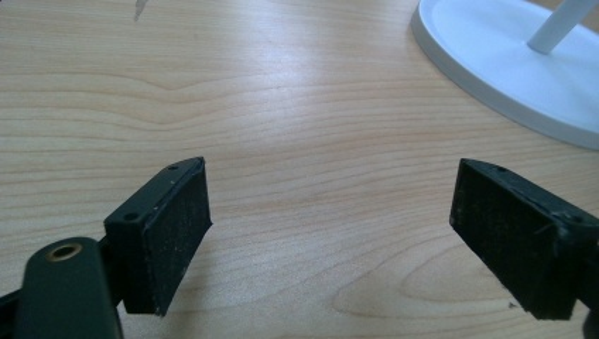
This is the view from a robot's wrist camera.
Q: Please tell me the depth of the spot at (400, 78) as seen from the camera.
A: 20.3cm
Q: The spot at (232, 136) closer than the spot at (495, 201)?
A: nope
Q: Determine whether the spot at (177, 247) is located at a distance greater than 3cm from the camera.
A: yep
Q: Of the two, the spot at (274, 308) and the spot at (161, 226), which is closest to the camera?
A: the spot at (161, 226)
